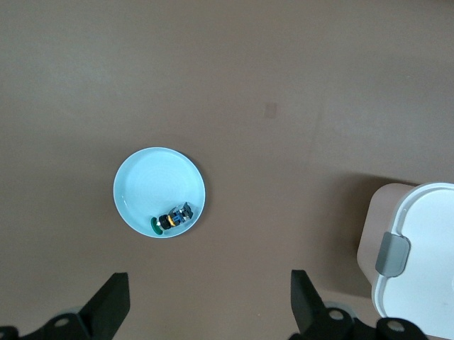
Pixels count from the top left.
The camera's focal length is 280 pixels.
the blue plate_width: 18.8 centimeters
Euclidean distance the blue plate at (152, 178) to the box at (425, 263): 48.9 centimeters
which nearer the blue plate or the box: the box
